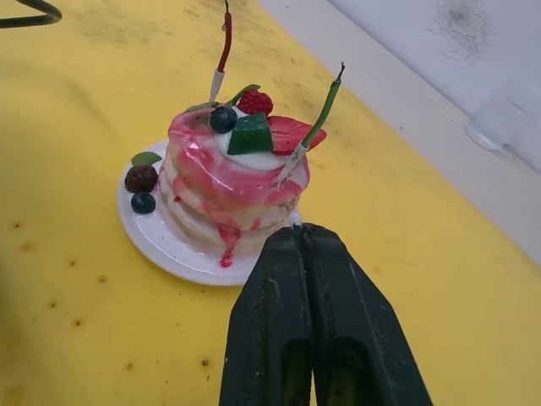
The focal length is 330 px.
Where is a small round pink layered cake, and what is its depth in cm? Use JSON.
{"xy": [226, 203], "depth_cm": 16.4}
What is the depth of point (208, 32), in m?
0.389
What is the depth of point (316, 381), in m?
0.066
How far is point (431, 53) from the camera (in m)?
0.597
